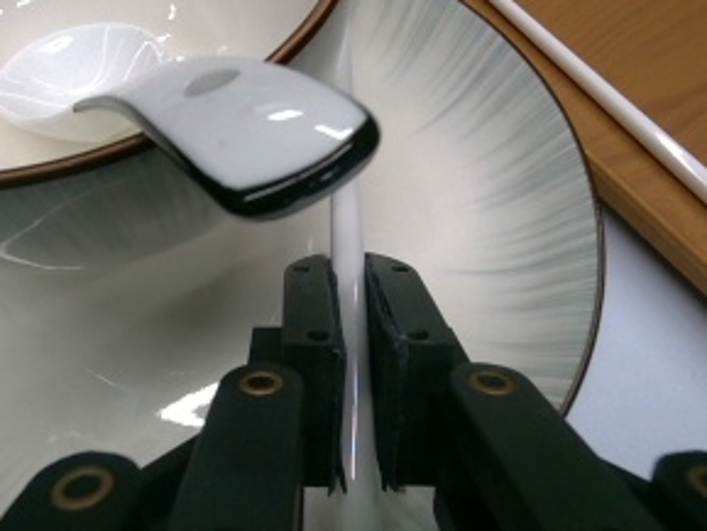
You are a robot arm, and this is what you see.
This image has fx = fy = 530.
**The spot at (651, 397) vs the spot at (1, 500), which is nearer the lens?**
The spot at (1, 500).

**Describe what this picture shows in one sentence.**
A black gripper holds a thin white stick over glossy pale dishes with brown rims, next to a white spoon with a dark edge and a wooden surface with another white stick on it.

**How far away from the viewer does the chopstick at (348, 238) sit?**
10.9 centimeters.

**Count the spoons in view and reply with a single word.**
One

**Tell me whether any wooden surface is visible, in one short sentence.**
Yes, a wooden surface is visible in the top right.

